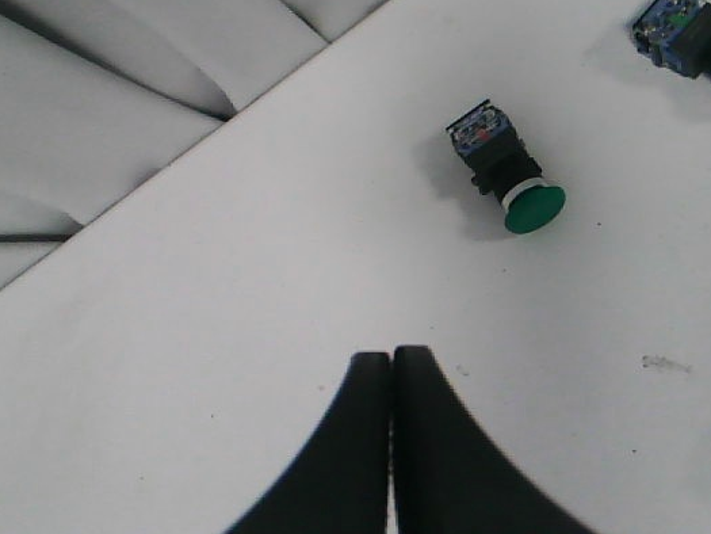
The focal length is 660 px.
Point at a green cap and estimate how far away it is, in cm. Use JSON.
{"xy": [536, 205], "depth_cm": 37.1}
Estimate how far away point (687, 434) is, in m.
0.335
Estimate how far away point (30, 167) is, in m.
0.431
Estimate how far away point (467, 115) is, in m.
0.404
